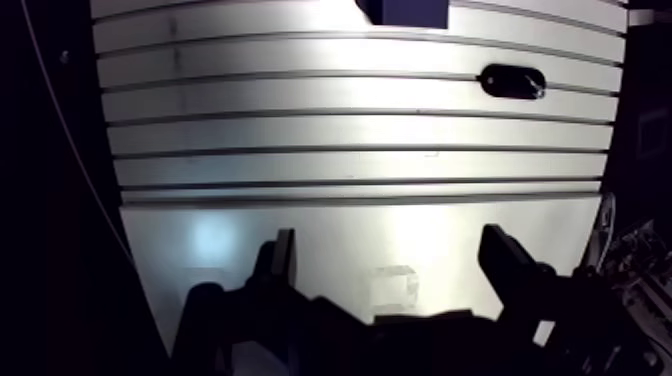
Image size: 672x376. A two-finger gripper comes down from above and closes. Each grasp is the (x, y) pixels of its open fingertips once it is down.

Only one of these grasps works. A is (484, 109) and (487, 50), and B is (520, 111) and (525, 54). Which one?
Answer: B

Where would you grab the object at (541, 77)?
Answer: [[513, 110], [518, 54]]

